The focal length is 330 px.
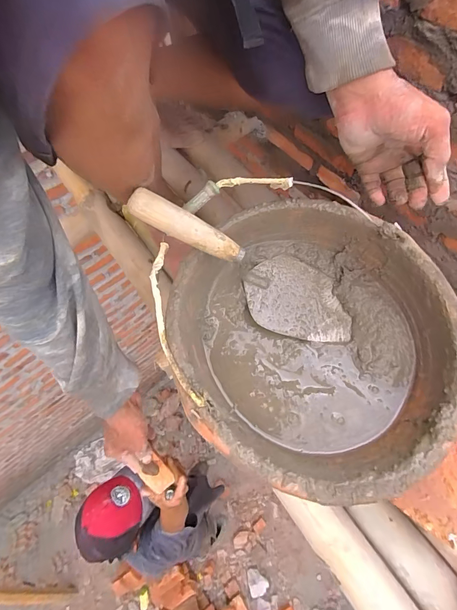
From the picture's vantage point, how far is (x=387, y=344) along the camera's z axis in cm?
35.5

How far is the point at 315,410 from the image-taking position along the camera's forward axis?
0.344 meters

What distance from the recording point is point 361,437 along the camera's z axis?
0.327m

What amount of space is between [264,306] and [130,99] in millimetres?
243

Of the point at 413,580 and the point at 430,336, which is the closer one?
the point at 430,336

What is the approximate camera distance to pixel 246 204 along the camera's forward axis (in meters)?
0.651

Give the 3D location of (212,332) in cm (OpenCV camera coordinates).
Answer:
(-1.7, 2.8, 38.4)

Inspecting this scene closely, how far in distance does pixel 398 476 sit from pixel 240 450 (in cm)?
11.9

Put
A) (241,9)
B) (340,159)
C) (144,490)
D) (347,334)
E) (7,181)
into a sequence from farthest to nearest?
(144,490)
(340,159)
(347,334)
(241,9)
(7,181)

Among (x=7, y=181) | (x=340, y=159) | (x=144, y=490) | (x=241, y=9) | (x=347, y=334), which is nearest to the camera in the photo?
(x=7, y=181)

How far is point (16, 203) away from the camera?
0.798 feet

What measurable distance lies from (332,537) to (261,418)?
190mm

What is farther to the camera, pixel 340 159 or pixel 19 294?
pixel 340 159

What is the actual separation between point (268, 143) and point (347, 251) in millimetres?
540

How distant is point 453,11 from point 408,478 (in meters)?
0.467

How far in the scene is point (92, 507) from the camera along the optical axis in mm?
1007

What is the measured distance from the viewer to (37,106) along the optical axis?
0.563 ft

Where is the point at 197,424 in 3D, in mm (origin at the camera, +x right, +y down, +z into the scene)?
(-24, 95, 290)

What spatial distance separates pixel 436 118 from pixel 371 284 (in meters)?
0.181

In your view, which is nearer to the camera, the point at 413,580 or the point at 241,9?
the point at 241,9

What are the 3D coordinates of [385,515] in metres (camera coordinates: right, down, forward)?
(0.192, 0.250, 0.435)

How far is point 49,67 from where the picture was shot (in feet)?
0.487

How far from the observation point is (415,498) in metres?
0.387
